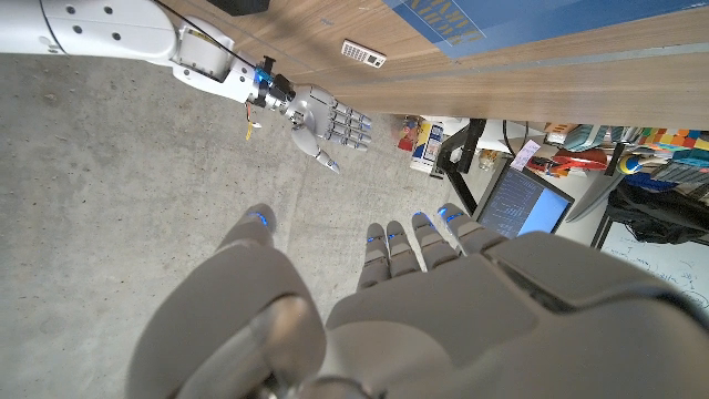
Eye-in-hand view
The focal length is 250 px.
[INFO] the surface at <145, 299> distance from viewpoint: 0.808 m.
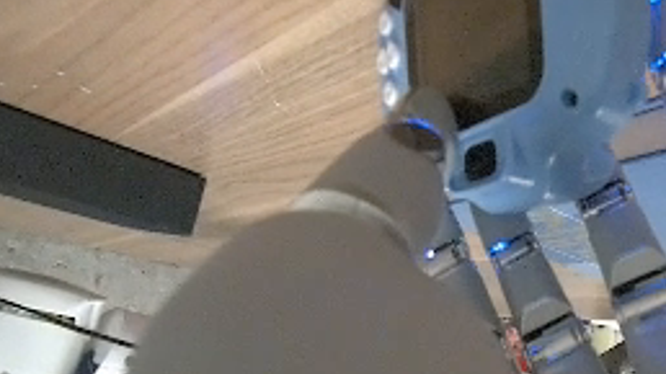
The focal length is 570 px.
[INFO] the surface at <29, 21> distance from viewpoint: 0.264 m.
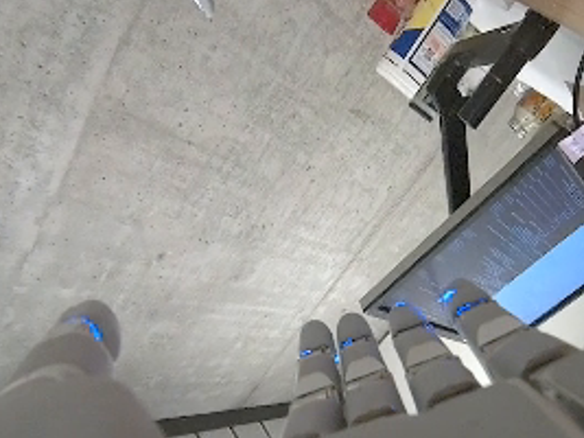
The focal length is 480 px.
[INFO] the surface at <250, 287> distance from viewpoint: 1.658 m.
